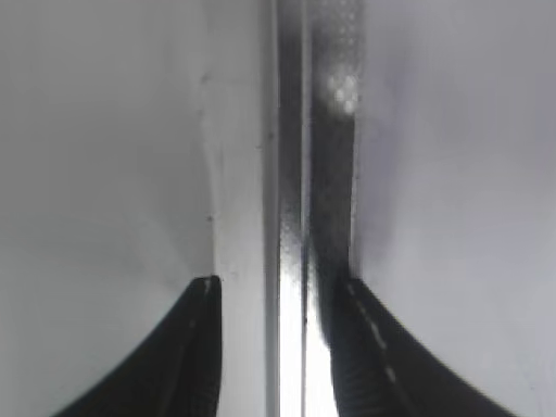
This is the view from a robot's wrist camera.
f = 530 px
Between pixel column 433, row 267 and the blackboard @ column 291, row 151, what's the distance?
~4.4cm
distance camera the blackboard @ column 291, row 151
~11.5cm
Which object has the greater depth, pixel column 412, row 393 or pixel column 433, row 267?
pixel column 433, row 267
